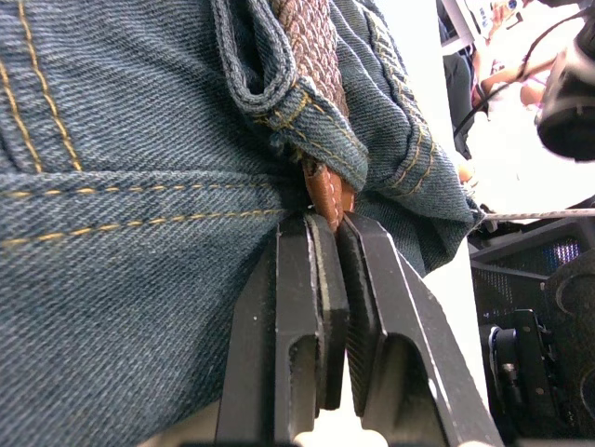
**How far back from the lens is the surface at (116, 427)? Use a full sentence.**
Along the camera's viewing axis, the surface at (116, 427) is 2.4 inches out.

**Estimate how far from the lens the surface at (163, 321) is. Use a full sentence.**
The image puts the surface at (163, 321) at a depth of 2.8 inches.

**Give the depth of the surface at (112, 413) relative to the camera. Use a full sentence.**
The range from the camera to the surface at (112, 413) is 2.4 inches.

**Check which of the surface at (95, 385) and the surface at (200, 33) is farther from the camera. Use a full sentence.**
Between the surface at (95, 385) and the surface at (200, 33), the more distant from the lens is the surface at (200, 33).

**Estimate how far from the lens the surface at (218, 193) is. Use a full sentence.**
From the lens, the surface at (218, 193) is about 3.2 inches away.

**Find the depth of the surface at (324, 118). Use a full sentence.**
The surface at (324, 118) has a depth from the camera of 3.3 inches.

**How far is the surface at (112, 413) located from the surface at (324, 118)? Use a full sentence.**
The surface at (324, 118) lies at a distance from the surface at (112, 413) of about 2.8 inches.

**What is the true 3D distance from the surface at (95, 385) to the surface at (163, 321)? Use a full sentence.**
The segment joining the surface at (95, 385) and the surface at (163, 321) has a length of 0.6 inches.

